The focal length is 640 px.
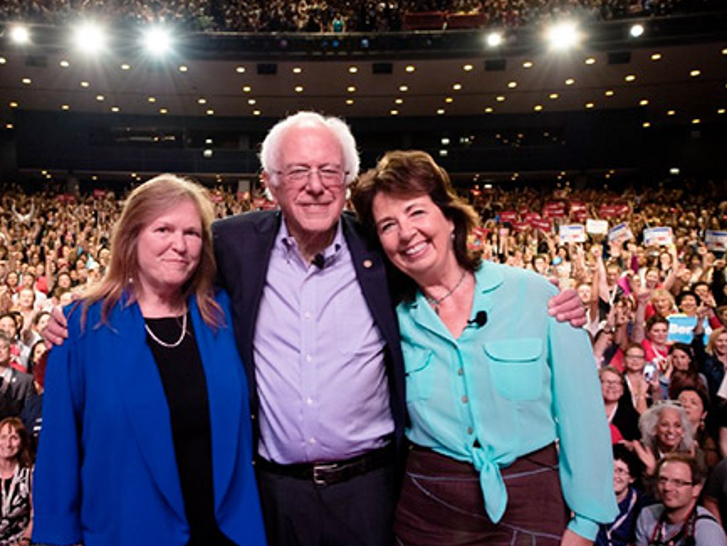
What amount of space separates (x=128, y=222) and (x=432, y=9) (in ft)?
58.9

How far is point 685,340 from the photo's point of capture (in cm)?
594

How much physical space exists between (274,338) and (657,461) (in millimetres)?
2899

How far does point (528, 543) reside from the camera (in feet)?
5.27

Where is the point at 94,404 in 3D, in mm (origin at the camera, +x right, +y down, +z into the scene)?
(-670, 326, 1520)

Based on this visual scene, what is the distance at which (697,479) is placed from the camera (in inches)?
138

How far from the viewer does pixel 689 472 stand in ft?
11.1

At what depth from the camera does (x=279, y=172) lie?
186cm

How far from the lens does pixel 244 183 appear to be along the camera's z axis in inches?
863

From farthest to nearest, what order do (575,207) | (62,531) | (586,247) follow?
(575,207), (586,247), (62,531)

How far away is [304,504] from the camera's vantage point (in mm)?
1700

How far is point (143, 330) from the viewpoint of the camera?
159 centimetres

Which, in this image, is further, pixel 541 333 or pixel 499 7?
pixel 499 7

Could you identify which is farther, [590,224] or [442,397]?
[590,224]

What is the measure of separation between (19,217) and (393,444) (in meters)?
13.9

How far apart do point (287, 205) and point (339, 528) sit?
912mm

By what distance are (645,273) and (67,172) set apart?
1888cm

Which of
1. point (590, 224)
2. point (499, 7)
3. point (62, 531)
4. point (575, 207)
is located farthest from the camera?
point (499, 7)

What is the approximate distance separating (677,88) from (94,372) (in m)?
20.9

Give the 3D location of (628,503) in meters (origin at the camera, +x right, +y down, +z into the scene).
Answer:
(1.41, 1.23, 3.49)

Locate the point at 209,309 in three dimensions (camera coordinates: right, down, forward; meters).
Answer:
(-0.41, 0.10, 1.66)

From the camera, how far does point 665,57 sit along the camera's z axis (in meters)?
16.7

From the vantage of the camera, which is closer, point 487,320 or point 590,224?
point 487,320
